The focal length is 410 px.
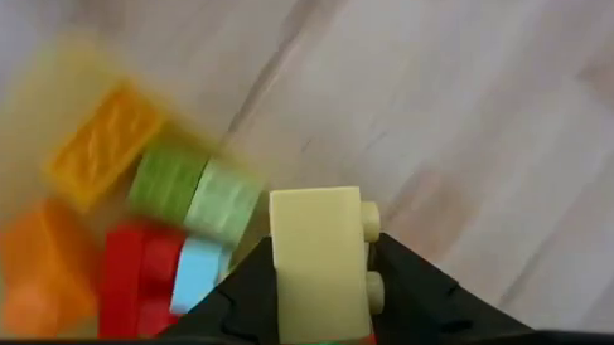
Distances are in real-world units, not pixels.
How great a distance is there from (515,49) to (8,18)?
288 millimetres

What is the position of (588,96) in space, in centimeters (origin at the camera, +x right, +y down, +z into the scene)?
(16.0, -4.4, 24.3)

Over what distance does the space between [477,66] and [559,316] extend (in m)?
0.157

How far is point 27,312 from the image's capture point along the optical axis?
201mm

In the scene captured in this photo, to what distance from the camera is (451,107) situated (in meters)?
0.239

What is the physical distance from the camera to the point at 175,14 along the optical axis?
0.227m

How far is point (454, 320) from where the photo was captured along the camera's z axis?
0.209ft

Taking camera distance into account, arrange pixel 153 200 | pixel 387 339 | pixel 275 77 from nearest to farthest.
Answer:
pixel 387 339 → pixel 153 200 → pixel 275 77

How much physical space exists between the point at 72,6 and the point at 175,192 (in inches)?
4.81

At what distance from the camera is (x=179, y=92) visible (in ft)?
0.753

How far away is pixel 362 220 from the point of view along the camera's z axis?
0.292 feet

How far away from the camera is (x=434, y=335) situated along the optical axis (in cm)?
6.2

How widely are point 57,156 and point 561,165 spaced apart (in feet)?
0.919

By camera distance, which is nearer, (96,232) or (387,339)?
(387,339)

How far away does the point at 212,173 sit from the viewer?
0.220m

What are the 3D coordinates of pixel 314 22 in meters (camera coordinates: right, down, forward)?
(0.004, -0.085, 0.232)

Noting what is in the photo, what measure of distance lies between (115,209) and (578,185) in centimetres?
27.0

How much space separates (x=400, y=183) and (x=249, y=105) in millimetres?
98

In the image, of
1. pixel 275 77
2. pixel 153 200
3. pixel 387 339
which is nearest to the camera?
pixel 387 339

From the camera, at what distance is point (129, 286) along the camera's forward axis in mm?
201

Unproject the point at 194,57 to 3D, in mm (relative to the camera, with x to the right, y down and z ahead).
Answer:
(-64, -65, 229)

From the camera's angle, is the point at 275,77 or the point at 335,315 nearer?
the point at 335,315

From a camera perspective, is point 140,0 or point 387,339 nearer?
point 387,339
